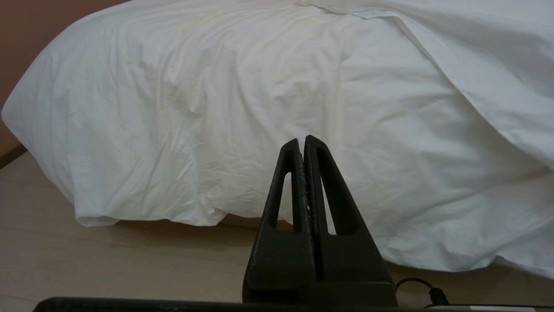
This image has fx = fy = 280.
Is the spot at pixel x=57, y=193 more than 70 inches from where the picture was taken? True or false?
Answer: false
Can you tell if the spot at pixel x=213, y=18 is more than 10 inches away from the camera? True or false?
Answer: true
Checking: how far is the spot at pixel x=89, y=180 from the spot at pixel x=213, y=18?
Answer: approximately 17.8 inches
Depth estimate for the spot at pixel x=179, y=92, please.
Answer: approximately 21.5 inches
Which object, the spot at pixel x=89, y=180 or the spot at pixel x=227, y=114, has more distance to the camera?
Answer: the spot at pixel x=89, y=180
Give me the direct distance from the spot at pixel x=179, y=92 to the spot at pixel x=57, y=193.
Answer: approximately 33.8 inches
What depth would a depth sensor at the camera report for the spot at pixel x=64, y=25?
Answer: approximately 58.7 inches
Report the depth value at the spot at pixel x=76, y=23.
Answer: approximately 27.7 inches
